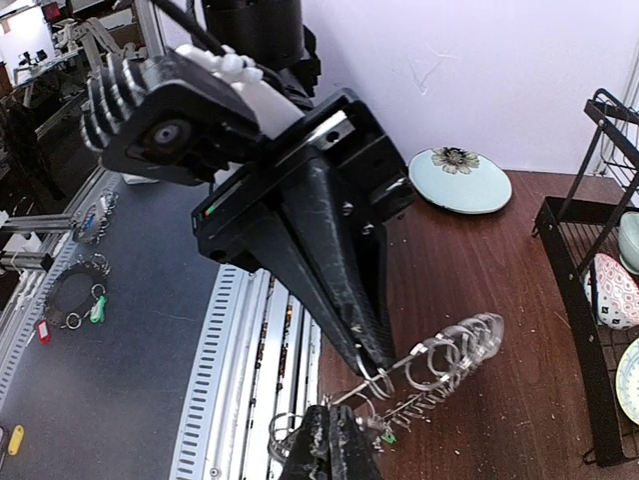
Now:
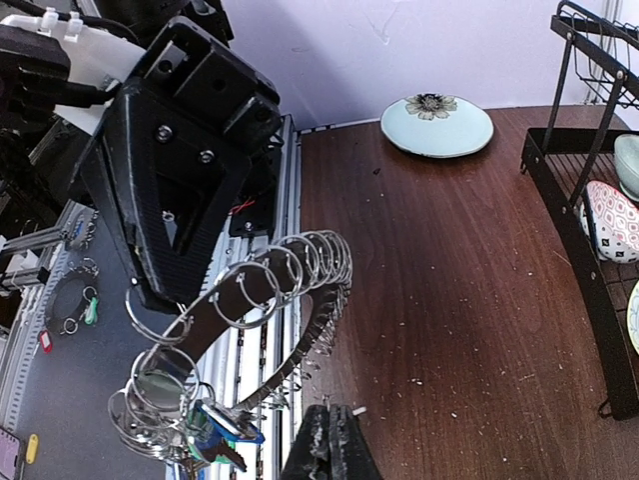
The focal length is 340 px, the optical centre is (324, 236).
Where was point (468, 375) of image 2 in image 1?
[472, 417]
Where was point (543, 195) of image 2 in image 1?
[551, 260]
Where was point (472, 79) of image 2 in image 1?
[495, 139]
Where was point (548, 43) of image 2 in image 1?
[570, 114]
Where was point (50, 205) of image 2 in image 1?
[49, 187]
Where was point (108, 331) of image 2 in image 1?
[115, 333]
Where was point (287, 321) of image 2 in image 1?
[306, 350]
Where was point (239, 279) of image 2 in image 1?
moved
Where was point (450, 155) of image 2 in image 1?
[471, 212]
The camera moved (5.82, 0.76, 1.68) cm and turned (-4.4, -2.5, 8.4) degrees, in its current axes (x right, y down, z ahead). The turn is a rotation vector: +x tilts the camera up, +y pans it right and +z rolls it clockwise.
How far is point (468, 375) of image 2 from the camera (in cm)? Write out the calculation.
Same point in image 1: (472, 417)
Lens distortion: too large to triangulate
Depth by eye ≈ 30.9 cm
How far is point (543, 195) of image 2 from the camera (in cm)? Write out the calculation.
Same point in image 1: (551, 260)
Lens distortion: too large to triangulate
Depth by eye ≈ 40.3 cm
